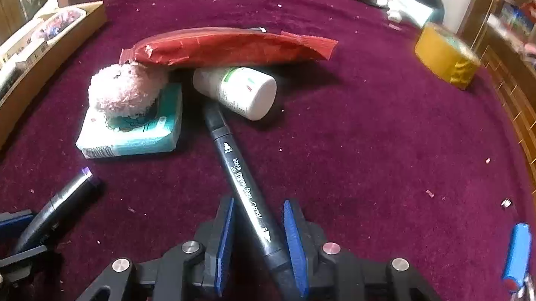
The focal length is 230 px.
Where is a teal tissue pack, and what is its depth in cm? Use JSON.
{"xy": [136, 133], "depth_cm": 13.5}
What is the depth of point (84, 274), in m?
0.092
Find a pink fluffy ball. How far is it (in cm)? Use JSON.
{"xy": [125, 90], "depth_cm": 12.3}
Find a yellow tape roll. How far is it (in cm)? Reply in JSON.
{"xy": [445, 56], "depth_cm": 22.1}
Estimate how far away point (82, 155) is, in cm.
14.0
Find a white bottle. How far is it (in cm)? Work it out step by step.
Pixel: (238, 90)
Edges: (224, 107), (243, 67)
Apparent size = sqrt((243 - 224)^2 + (107 - 67)^2) = 44 px
Actual size: about 3.0 cm
Distance = focal length * actual size / apparent size = 230 * 3.0 / 44 = 15.7 cm
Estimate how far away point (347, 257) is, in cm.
7.4
